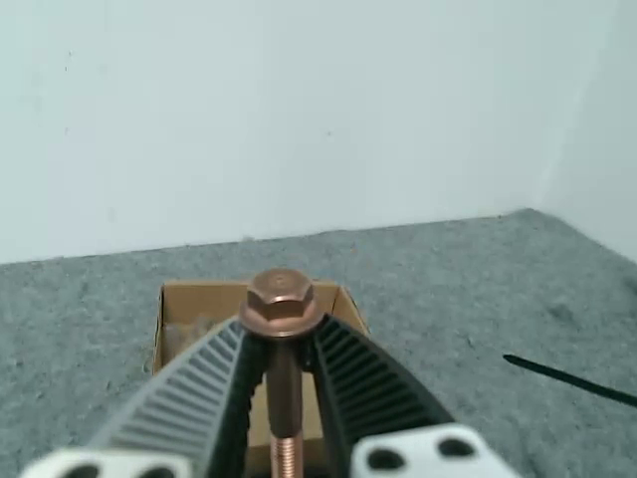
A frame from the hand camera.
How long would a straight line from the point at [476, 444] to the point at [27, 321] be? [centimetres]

Approx. 40 cm

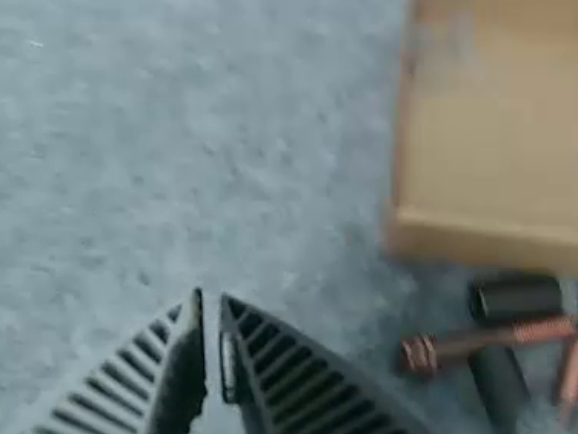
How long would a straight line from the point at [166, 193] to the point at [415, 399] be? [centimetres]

Approx. 14 cm

